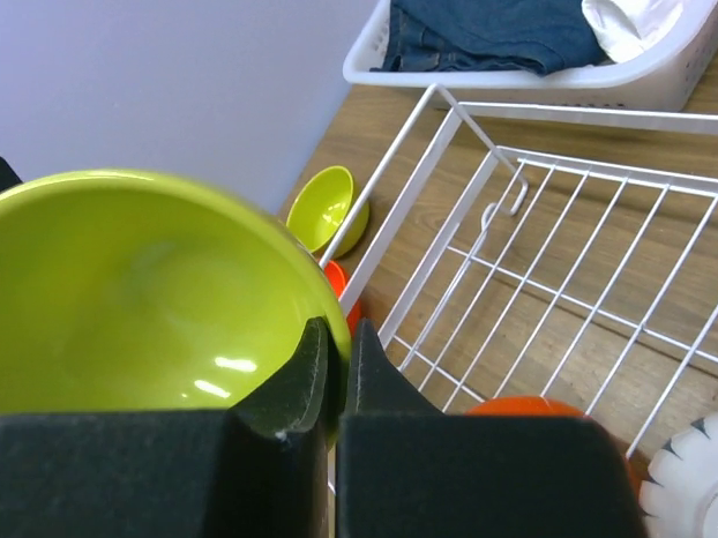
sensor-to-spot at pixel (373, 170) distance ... 56.5 cm
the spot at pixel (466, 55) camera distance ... 35.2 cm
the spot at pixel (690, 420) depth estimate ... 24.9 cm
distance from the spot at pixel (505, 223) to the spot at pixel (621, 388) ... 16.5 cm
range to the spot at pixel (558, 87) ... 27.4 cm
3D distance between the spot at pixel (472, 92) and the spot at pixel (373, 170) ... 22.7 cm
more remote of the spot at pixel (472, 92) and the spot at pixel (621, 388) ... the spot at pixel (472, 92)
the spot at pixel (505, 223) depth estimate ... 39.2 cm
